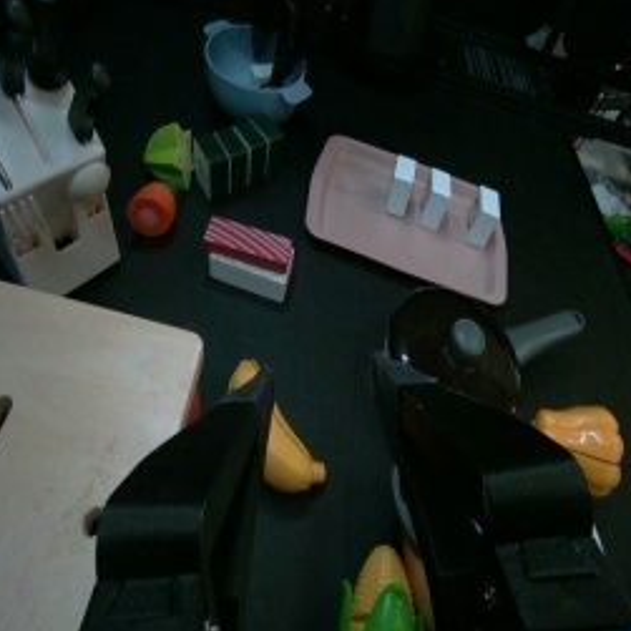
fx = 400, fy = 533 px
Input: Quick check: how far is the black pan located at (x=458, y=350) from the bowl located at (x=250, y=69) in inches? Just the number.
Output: 17.7
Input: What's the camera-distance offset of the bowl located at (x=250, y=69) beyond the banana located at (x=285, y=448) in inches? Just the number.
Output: 11.2
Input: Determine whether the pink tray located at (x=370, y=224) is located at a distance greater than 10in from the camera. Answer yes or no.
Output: yes
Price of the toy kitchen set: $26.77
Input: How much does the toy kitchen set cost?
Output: $26.77
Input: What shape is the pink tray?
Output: A rectangle with rounded corners
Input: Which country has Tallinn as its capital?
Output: Tallinn is the capital of Estonia.
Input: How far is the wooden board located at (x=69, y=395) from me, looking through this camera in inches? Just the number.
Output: 8.8
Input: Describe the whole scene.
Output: A black gripper reaches over a dark surface covered with toy food and kitchen items. There is a pink tray with white blocks, a dark lidded pan with a grey handle, a wooden board, a blue-grey bowl and a white holder with utensils. Yellow, orange and green toy foods are spread around them.
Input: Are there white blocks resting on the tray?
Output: Yes, there are.
